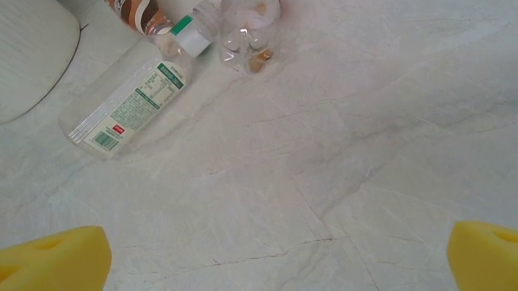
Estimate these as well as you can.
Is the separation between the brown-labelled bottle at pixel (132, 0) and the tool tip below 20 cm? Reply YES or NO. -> NO
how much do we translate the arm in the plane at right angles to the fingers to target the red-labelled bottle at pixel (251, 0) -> 2.2 cm to the left, then 2.5 cm up
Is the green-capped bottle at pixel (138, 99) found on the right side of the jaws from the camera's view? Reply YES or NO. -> NO
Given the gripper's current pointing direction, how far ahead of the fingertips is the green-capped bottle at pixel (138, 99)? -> ~24.7 cm
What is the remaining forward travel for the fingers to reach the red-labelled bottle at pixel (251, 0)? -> ~27.1 cm
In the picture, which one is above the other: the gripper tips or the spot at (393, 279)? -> the gripper tips
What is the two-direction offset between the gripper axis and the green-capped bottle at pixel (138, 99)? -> 13.8 cm to the left, then 6.7 cm down
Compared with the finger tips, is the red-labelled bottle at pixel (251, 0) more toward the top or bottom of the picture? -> top
